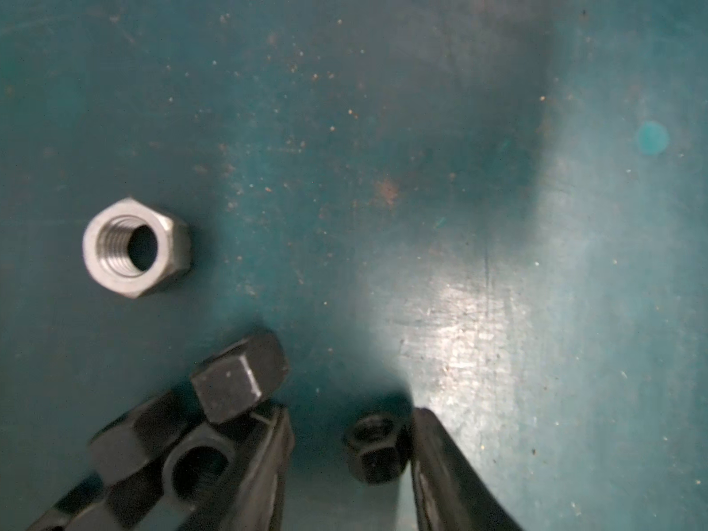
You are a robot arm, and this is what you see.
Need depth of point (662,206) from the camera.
10.4 cm
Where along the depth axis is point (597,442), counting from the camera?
10.4 cm
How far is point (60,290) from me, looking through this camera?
8.7 cm
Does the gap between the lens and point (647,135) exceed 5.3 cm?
Yes
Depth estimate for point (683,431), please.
10.7 cm
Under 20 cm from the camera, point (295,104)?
Yes
